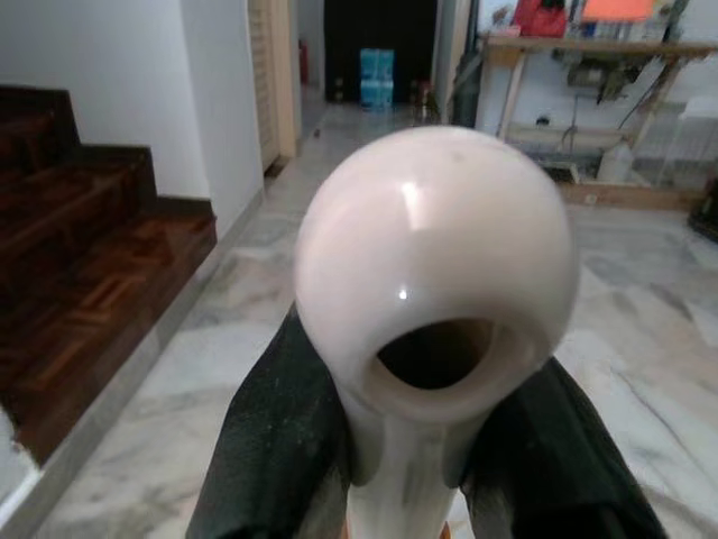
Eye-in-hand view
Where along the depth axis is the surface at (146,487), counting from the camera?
about 85.0 cm
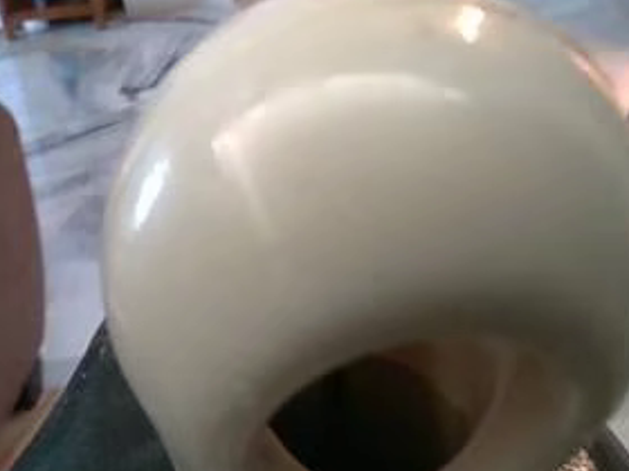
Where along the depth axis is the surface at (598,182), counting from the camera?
about 5.9 cm
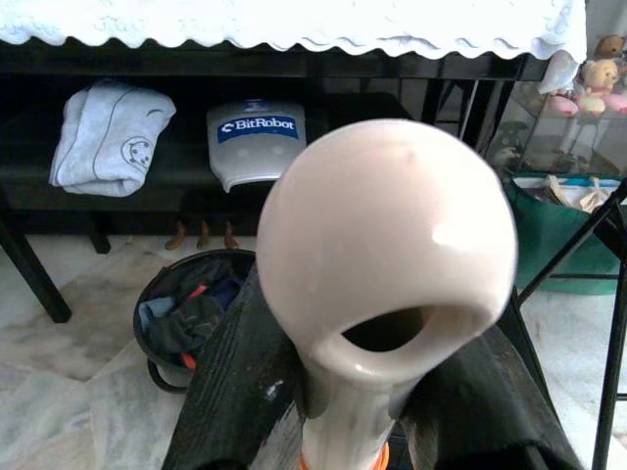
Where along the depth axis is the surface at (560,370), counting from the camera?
about 89.3 cm
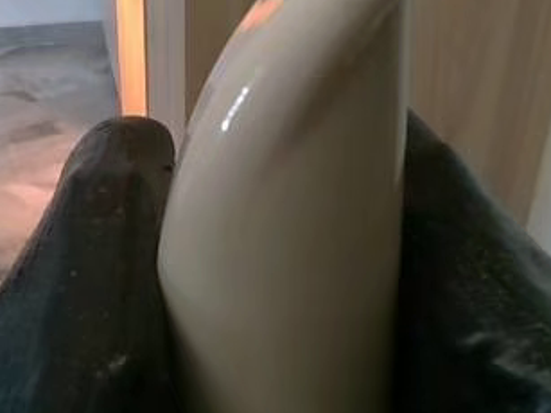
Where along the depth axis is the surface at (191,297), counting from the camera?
about 6.2 cm
